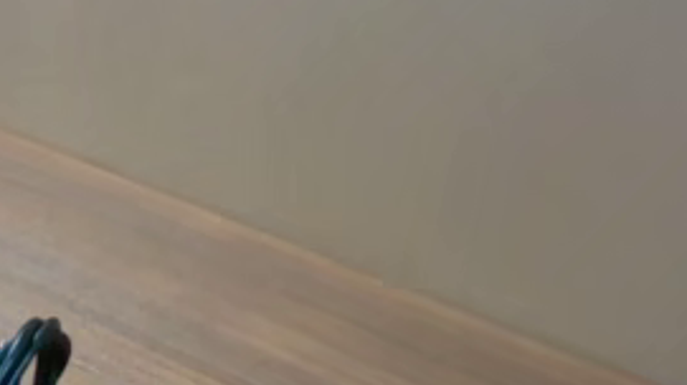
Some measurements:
> Estimate depth: the point at [480, 100].
About 626 millimeters.
> Checking: how far is the point at [120, 196] from my camera right now?
About 704 millimeters.
> Guess how far the point at [513, 138] is from the lens.
About 622 millimeters.
> I want to know how far the point at [100, 307] is from the camera.
About 514 millimeters.
> Out of the point at [176, 140] and the point at [673, 219], which is closer in?
The point at [673, 219].
> The point at [434, 358] is less than 300 millimeters from camera, true? True or false?
False.
